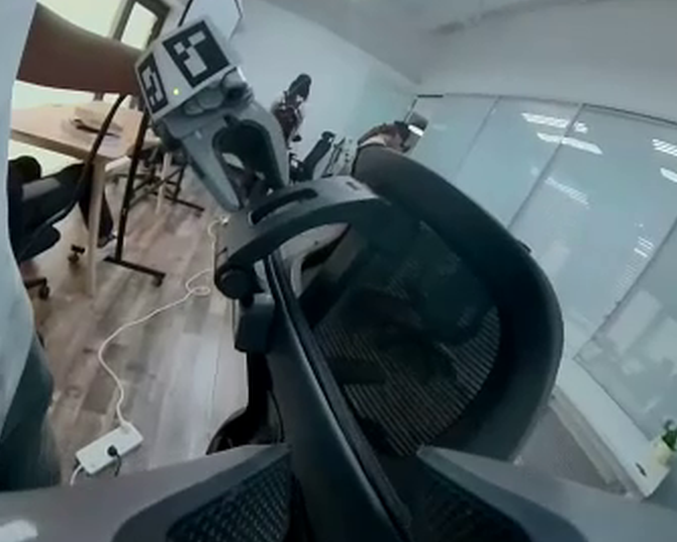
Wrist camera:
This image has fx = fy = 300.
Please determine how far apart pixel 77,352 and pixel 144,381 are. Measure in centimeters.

roughly 39.4 centimeters

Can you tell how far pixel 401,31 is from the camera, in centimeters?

roughly 462.4 centimeters

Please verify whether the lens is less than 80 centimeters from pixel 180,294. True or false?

false

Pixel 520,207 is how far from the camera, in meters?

roughly 2.609 meters

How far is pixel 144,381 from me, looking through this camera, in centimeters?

roughly 133.4 centimeters

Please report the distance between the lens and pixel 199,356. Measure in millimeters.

roughly 1628 millimeters

